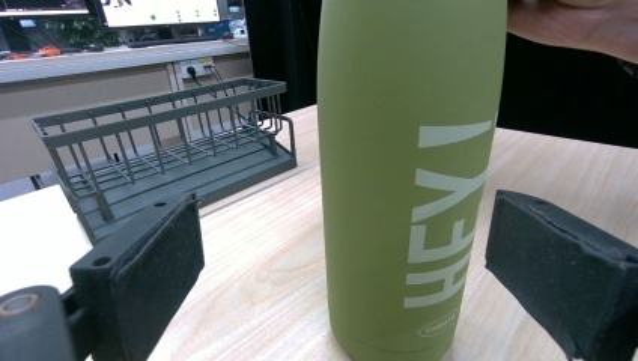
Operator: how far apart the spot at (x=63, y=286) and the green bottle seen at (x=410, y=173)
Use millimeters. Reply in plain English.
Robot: The 3D distance between the spot at (x=63, y=286) and the green bottle seen at (x=410, y=173) comes to 266 mm.
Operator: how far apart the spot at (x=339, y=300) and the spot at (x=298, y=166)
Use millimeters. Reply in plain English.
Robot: The 3D distance between the spot at (x=339, y=300) and the spot at (x=298, y=166) comes to 274 mm.
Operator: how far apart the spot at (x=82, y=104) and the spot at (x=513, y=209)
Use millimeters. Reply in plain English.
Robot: The 3D distance between the spot at (x=82, y=104) and the spot at (x=513, y=209) comes to 1661 mm.
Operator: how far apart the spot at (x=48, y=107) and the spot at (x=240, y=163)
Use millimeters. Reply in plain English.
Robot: The 3D distance between the spot at (x=48, y=107) and the spot at (x=240, y=163) comes to 1341 mm.
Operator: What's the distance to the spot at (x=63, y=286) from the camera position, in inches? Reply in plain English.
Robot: The estimated depth of the spot at (x=63, y=286) from the camera is 9.4 in.
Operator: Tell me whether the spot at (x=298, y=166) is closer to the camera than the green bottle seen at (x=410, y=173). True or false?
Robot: false
